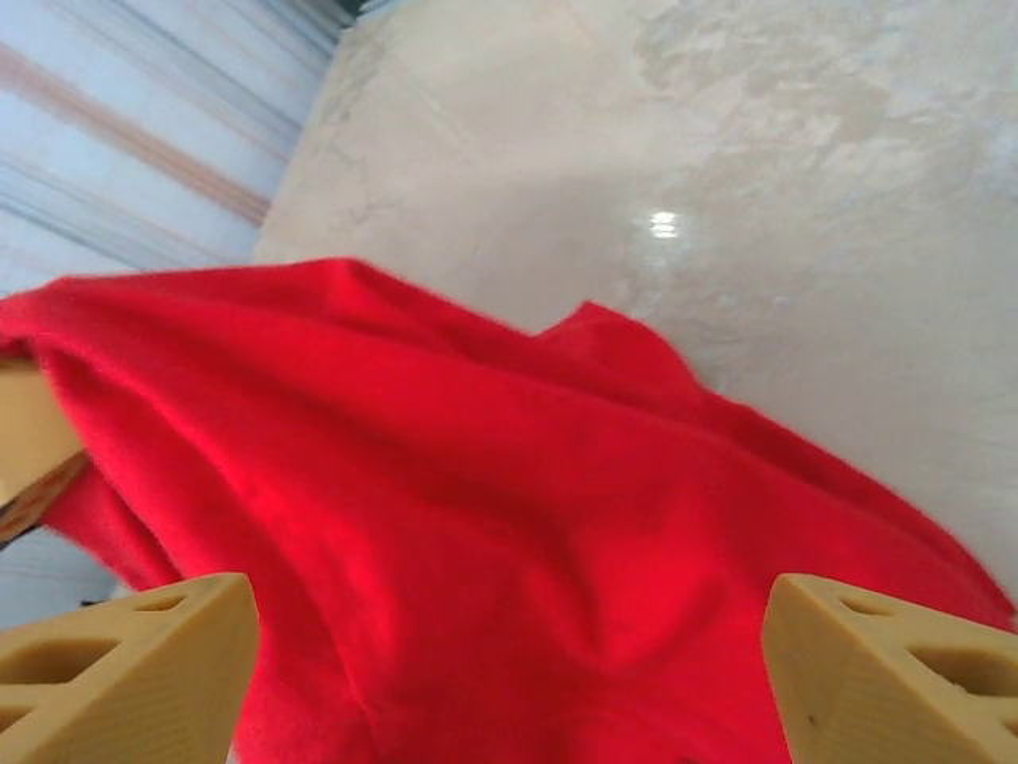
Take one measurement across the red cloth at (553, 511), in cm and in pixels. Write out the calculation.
True size ≈ 27.7 cm
Edge pixels: (48, 511), (918, 511)
Apparent size = 918 - 48 = 870 px
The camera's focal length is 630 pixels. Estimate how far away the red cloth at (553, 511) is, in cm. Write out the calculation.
Distance = focal length * true size / apparent size = 630 * 27.7 / 870 = 20.1 cm
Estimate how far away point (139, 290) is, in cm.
17.4
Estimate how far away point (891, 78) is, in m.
0.281
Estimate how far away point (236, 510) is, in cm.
16.7
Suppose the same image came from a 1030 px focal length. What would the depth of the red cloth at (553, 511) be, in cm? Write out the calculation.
Distance = focal length * true size / apparent size = 1030 * 27.7 / 870 = 32.8 cm
